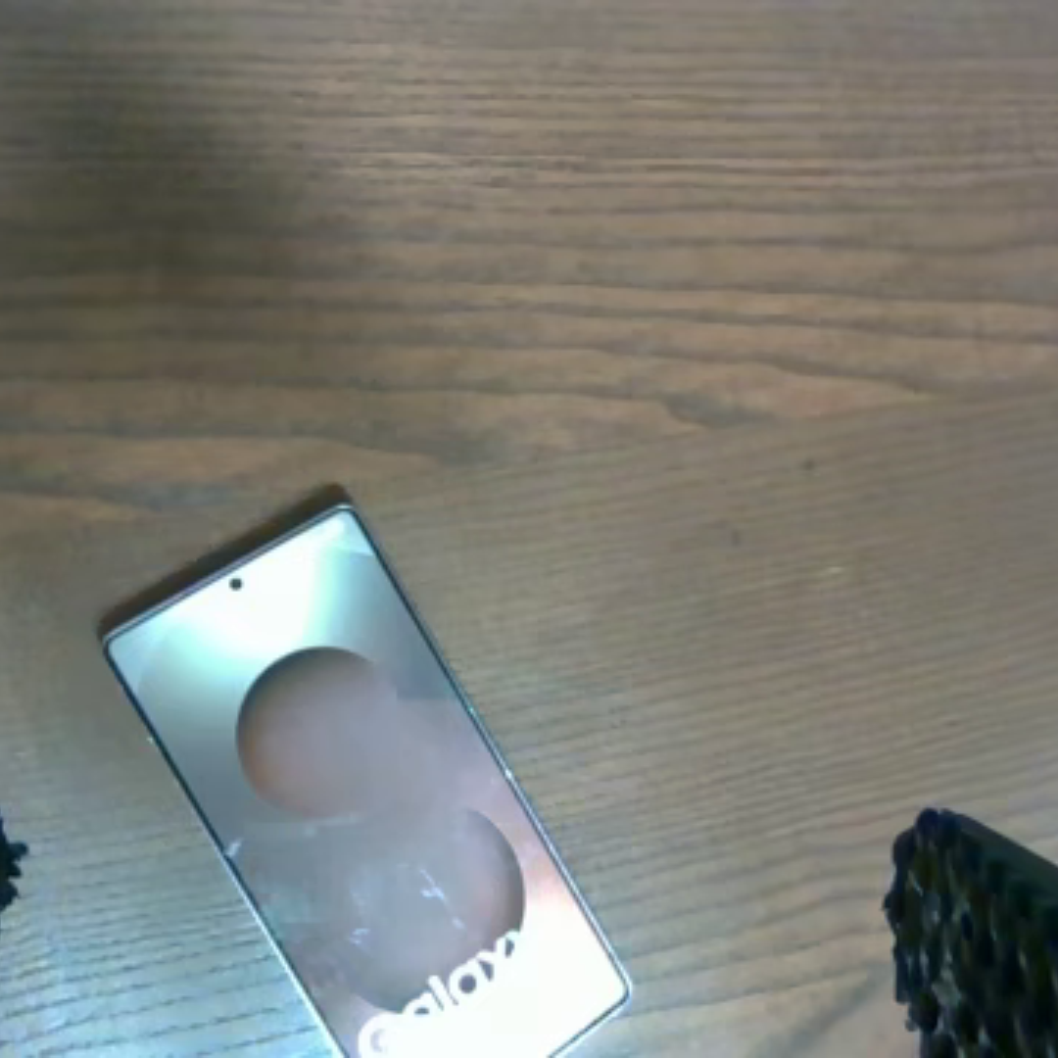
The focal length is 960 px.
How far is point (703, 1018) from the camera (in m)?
0.283
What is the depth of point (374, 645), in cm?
26.2
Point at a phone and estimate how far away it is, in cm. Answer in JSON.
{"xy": [315, 730], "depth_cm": 25.6}
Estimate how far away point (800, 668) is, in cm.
30.8
